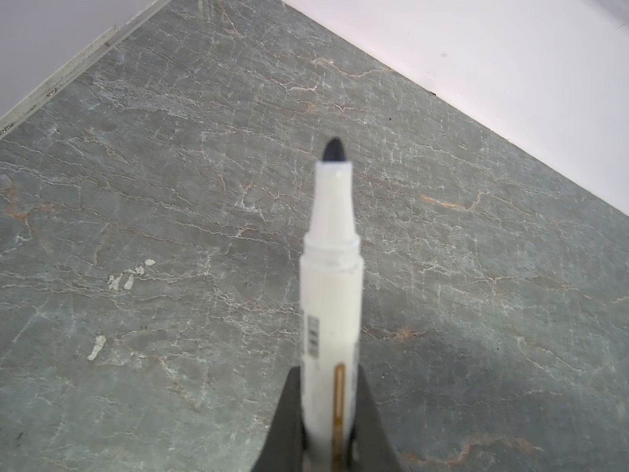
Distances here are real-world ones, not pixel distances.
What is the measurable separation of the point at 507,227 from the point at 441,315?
0.18 m

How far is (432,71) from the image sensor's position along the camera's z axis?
42.2 cm

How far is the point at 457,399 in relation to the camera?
0.892 ft

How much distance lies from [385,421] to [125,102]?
396 mm

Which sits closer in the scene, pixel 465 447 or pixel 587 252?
pixel 465 447

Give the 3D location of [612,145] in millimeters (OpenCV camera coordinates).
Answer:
(475, -135, 411)

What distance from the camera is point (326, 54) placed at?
0.39 meters

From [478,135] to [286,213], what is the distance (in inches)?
13.86

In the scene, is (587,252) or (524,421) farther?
(587,252)

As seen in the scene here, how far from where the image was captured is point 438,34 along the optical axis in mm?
386

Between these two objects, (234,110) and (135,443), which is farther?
(234,110)

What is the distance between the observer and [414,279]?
0.30m

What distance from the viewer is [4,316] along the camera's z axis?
0.662 feet

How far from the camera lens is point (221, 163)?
0.29 meters

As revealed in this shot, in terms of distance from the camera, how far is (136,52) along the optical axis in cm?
30.6

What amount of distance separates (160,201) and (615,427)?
22.28 inches

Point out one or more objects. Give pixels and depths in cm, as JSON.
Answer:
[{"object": "white pen", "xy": [331, 286], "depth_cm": 5.4}]

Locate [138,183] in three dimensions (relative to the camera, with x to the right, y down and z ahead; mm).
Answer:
(-169, -47, 258)
